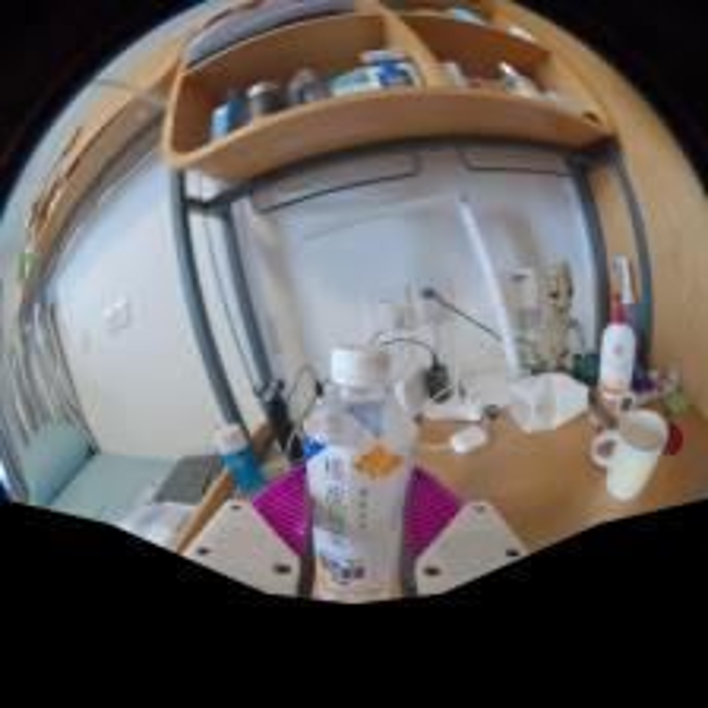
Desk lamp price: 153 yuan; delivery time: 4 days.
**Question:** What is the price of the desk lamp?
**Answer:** The desk lamp costs 153 yuan.

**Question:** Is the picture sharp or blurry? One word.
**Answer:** Blurry

**Question:** How far is the wooden desk at 538,475 away from the wooden shelf at 380,121? [millimeters] Leave out the unit.
**Answer:** 525

**Question:** Quick one: depth of the point at 146,260? [millimeters] Leave out the unit.
**Answer:** 574

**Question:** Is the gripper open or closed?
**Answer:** The gripper is closed around a bottle.

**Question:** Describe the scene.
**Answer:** A gripper is in front of a wooden desk with a white mug, a pump bottle, cables and other small items on it. A wooden shelf holding various things is above the desk, and a bed with a light teal pillow is off to the left. A plastic bottle with a label in Chinese characters is at the gripper.

**Question:** What's the camera's distance to the wooden desk at 538,475? [millimeters] Leave out the unit.
**Answer:** 270

**Question:** If I'm looking through this camera, how far away is the wooden shelf at 380,121? [millimeters] Leave out the unit.
**Answer:** 283

